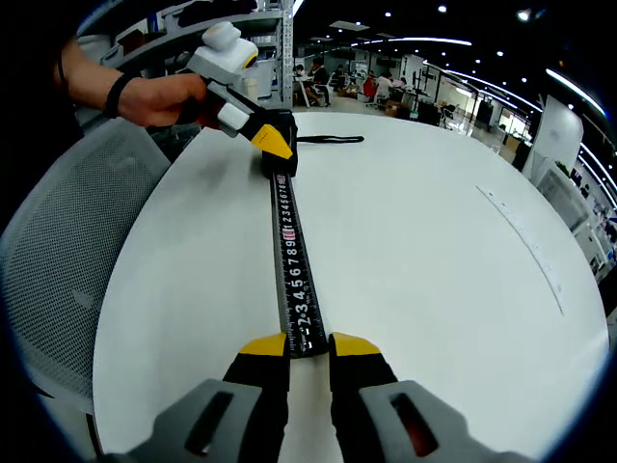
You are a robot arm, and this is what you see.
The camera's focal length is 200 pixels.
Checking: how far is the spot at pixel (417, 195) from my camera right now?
It's about 25.6 centimeters away.
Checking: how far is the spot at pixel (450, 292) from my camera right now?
It's about 15.4 centimeters away.
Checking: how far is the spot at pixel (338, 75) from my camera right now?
It's about 441.6 centimeters away.
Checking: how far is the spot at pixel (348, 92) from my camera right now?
It's about 462.4 centimeters away.
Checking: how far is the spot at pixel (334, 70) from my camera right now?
It's about 432.8 centimeters away.
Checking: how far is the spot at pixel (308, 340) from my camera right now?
It's about 11.0 centimeters away.
